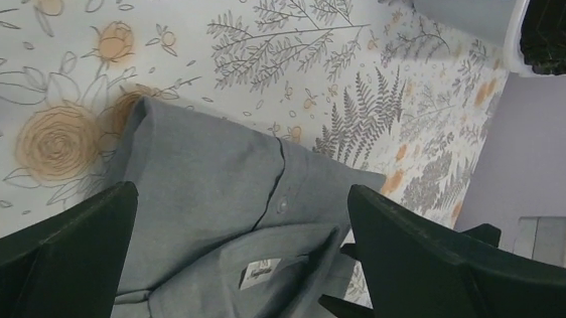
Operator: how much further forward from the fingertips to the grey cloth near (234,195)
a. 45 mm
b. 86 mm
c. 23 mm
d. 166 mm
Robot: a
